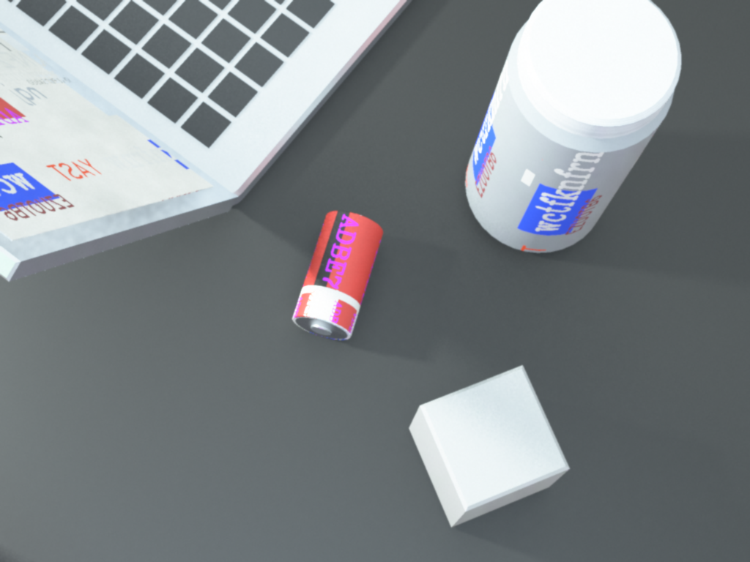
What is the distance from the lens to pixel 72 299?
624 millimetres

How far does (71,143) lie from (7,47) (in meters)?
0.082

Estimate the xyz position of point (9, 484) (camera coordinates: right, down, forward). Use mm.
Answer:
(-152, 85, 598)

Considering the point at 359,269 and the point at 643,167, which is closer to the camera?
the point at 359,269

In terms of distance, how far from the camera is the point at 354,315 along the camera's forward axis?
0.613 meters

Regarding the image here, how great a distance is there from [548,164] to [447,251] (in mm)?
103

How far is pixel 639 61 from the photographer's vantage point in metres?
0.524

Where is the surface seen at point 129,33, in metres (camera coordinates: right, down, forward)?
(-0.111, -0.112, 0.651)

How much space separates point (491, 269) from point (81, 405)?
0.188 m

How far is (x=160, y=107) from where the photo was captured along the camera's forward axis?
0.641 m

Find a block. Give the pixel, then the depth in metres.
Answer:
[487, 446], 0.572 metres

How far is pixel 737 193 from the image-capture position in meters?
0.665

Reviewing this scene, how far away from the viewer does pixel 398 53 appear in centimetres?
67.3

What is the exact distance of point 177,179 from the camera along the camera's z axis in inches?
23.76

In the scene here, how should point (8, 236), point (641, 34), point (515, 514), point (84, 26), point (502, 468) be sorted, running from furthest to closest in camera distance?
point (84, 26) > point (515, 514) > point (502, 468) > point (641, 34) > point (8, 236)

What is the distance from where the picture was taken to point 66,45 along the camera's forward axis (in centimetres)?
64.8

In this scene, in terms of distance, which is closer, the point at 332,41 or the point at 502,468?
the point at 502,468

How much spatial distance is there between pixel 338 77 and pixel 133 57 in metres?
0.092

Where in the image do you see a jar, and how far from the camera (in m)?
(570,118), 0.518 m
